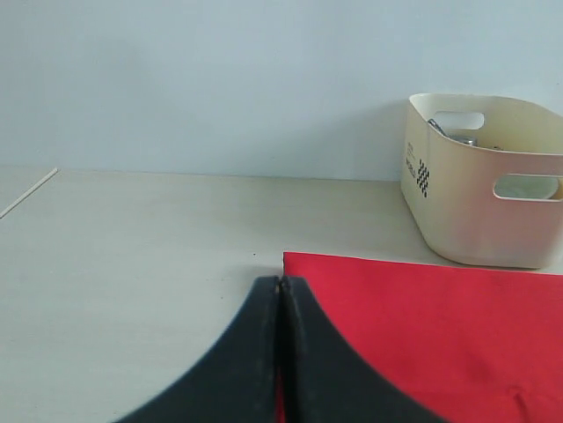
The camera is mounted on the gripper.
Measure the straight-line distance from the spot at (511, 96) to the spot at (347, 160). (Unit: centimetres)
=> 24.9
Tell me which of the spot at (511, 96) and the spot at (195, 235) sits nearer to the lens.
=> spot at (195, 235)
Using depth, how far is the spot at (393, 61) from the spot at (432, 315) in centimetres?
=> 35.8
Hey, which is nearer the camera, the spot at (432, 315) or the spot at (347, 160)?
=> spot at (432, 315)
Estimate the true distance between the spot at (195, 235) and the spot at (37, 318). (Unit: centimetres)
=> 18.9
